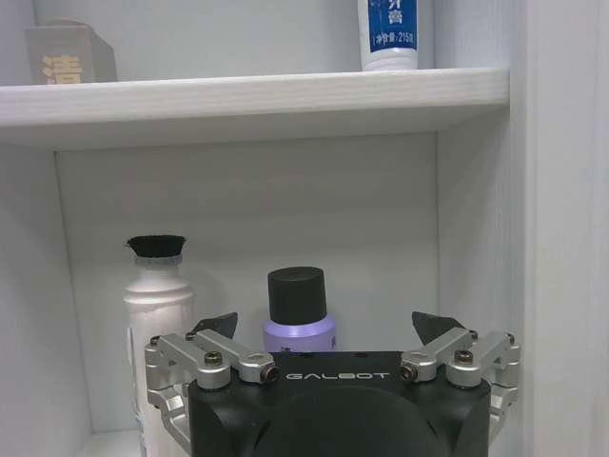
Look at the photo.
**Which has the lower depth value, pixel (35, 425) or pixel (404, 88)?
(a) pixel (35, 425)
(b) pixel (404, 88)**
(b)

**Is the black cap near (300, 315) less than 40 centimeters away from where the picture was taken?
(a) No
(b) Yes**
(b)

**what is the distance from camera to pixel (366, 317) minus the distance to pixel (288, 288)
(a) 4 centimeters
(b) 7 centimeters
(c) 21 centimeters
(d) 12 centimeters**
(b)

